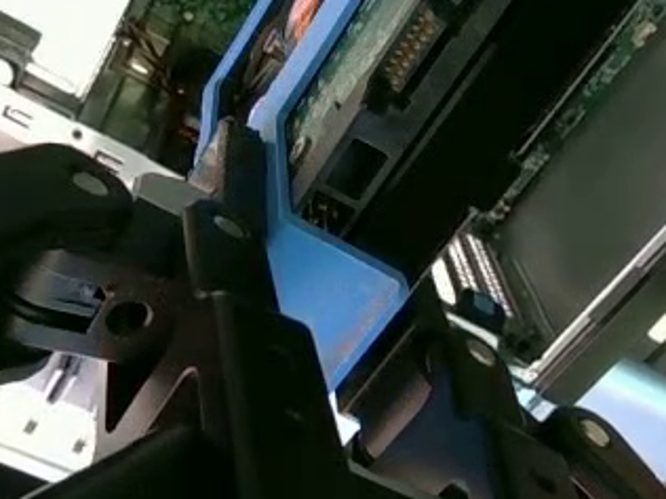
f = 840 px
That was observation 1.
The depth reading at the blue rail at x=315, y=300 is 14.0 centimeters.
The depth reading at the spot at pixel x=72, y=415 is 60.3 centimeters.
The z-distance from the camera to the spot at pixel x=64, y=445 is 61.8 centimeters.
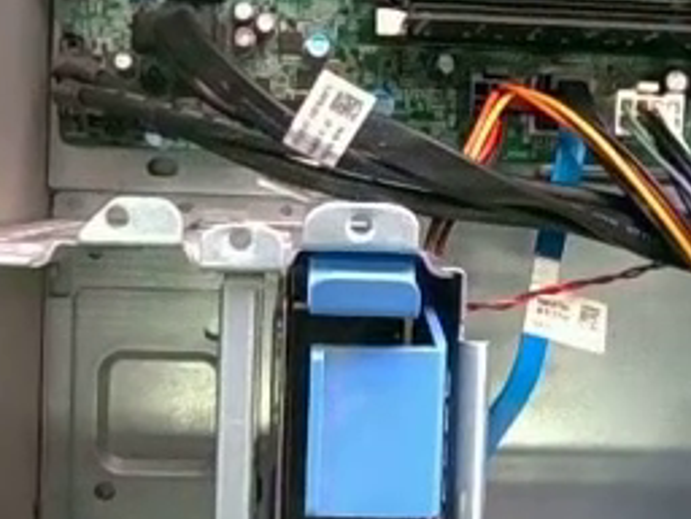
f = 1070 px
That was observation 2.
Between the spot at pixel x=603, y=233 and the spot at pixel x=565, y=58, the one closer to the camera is the spot at pixel x=603, y=233.
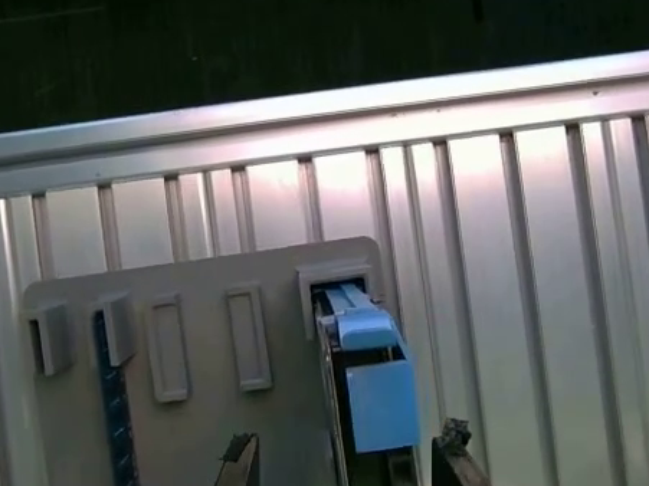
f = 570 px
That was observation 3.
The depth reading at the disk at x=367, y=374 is 17.9 centimeters.
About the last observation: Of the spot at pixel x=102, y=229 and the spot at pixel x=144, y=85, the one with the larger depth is the spot at pixel x=144, y=85.
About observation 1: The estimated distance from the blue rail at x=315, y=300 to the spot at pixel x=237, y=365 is 5.3 centimeters.
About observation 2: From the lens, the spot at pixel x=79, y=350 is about 31.2 centimeters away.
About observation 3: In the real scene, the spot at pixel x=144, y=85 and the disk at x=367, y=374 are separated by 104.7 centimeters, point to point.
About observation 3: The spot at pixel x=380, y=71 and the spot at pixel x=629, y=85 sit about 81.4 centimeters from each other.
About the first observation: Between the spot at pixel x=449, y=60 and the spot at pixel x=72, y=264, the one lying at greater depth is the spot at pixel x=449, y=60.
